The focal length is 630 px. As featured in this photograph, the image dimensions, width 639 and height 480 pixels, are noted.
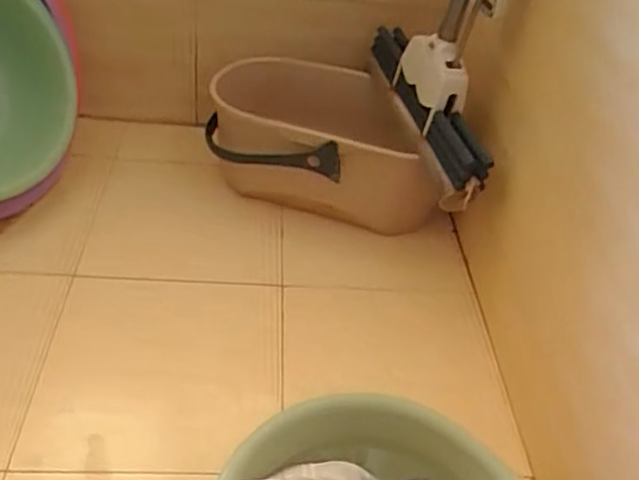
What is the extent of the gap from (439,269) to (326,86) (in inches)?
15.22

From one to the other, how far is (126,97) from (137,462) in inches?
30.70

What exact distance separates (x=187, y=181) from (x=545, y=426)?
2.335 ft

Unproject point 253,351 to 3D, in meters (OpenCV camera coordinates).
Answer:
(-0.091, 0.154, 0.869)

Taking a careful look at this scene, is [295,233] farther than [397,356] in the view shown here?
Yes

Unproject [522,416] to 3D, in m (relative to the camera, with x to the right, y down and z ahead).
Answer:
(0.254, 0.221, 0.792)

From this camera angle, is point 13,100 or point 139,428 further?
point 13,100

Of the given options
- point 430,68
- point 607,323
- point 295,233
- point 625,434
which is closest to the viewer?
point 625,434

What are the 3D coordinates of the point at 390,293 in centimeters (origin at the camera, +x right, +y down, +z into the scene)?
(10.9, 8.2, 96.9)

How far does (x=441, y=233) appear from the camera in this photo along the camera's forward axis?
104.3cm

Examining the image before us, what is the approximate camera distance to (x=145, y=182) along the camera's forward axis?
44.99 inches

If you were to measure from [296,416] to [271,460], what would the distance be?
4.8 centimetres

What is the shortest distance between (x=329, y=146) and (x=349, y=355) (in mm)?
311

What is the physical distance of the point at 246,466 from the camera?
23.29 inches

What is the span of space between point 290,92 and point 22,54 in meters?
0.444

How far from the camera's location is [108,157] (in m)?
1.191

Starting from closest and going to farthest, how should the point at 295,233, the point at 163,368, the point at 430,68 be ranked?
the point at 163,368 → the point at 430,68 → the point at 295,233

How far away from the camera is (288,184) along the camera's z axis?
3.352 feet

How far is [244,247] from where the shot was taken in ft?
3.325

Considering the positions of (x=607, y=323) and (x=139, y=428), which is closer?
(x=607, y=323)

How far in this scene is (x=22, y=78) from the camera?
102.2cm

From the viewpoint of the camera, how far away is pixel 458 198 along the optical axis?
86.8 centimetres

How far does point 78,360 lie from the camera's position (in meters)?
0.839
